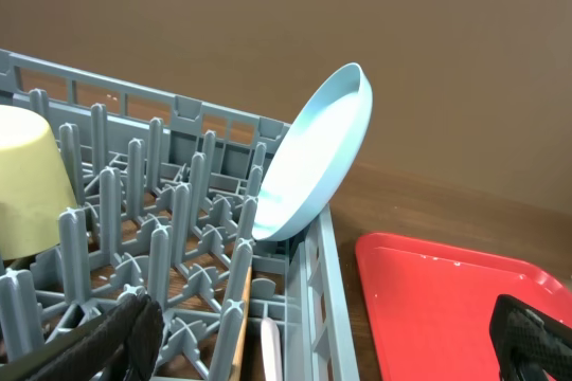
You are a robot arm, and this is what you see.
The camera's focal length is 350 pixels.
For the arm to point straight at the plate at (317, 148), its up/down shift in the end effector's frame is 0.041 m down.
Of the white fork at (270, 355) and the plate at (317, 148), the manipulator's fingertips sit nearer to the white fork.
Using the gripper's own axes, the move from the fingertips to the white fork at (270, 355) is 0.039 m to the left, 0.139 m down and 0.097 m forward.
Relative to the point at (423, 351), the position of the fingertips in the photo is higher.
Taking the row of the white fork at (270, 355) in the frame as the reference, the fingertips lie above it.
